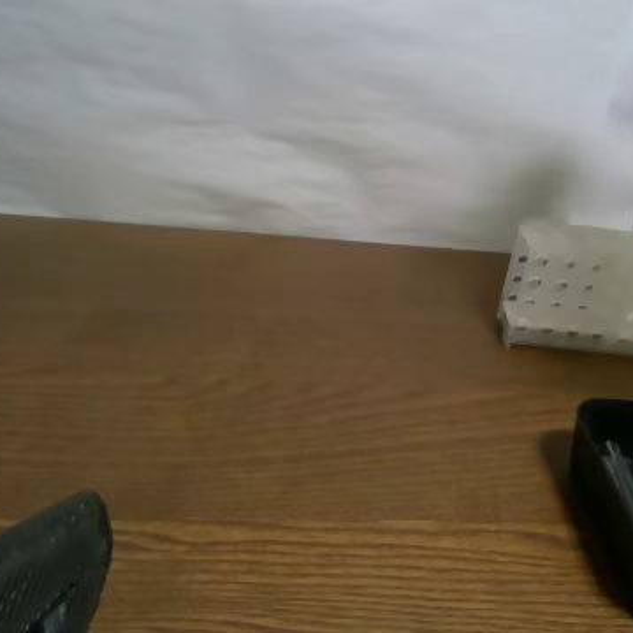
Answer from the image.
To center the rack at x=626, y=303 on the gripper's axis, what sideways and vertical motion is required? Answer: right: 19.5 cm, down: 12.8 cm
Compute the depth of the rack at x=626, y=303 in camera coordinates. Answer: 48.3 cm
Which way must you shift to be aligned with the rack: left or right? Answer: right
